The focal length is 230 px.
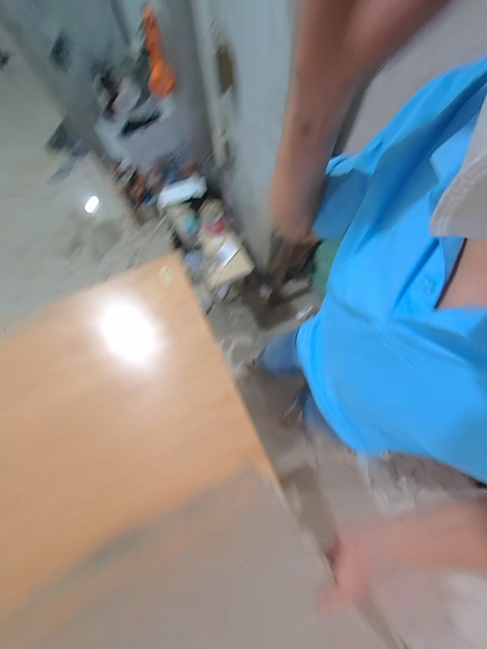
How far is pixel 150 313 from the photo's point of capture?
2.004 feet

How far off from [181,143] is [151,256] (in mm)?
838

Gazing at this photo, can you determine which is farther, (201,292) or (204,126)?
(201,292)

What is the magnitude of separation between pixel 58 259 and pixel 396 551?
246.9 cm

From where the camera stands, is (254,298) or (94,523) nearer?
(94,523)

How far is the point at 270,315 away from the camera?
1.525 meters

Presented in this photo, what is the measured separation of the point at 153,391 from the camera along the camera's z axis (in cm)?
57.0

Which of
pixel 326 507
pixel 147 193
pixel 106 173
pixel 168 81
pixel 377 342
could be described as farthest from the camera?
pixel 106 173

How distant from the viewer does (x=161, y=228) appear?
168.0cm

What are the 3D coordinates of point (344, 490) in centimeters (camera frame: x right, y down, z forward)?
(50.0, 82.2, 115.1)

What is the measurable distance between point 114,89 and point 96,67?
0.347 m

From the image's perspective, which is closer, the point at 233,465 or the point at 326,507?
the point at 233,465

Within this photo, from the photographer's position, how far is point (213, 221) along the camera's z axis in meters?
1.046

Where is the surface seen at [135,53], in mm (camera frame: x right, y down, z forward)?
(-658, -1651, 1415)

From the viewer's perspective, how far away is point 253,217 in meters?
1.098

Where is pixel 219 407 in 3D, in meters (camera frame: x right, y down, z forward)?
(-0.058, 0.197, 0.554)

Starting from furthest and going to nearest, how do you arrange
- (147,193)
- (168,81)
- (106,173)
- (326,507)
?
(106,173)
(147,193)
(326,507)
(168,81)

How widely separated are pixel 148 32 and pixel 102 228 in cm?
104.8

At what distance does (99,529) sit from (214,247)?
985 millimetres

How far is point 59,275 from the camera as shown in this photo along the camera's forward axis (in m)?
1.971

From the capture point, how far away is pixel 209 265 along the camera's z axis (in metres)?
1.061

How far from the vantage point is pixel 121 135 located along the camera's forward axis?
1071 millimetres

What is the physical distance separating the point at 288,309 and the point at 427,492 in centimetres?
117.5
